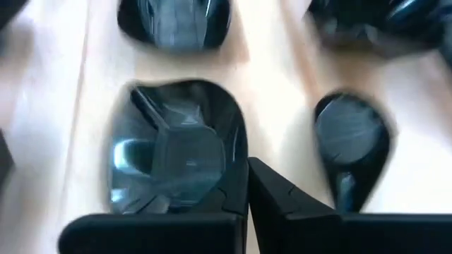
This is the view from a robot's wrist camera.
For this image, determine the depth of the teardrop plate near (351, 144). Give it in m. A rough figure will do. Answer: 0.14 m
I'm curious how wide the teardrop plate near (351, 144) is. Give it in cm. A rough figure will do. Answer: 4 cm
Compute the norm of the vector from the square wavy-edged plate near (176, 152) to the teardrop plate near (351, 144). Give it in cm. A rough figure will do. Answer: 11 cm
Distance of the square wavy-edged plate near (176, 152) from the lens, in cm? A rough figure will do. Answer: 15 cm
